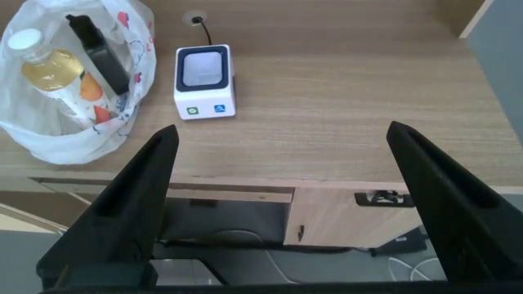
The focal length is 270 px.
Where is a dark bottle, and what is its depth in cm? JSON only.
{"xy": [96, 48], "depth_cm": 42.8}
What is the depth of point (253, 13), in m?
0.599
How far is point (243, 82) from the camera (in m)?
0.492
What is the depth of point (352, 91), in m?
0.483
